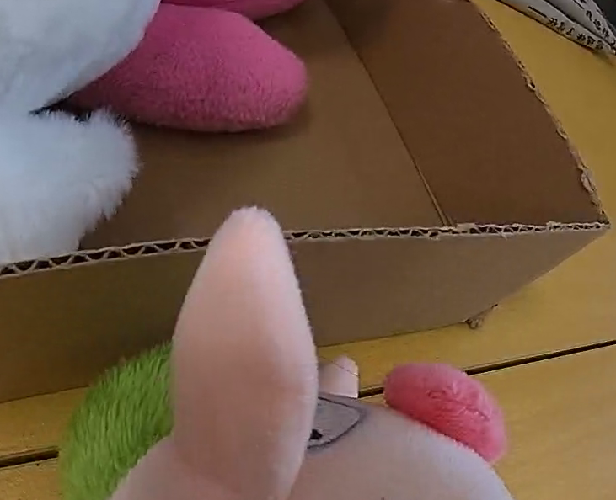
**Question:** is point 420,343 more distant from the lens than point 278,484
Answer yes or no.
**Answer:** yes

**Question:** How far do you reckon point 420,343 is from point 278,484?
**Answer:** 0.17 m

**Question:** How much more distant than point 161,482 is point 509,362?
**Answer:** 0.17 m

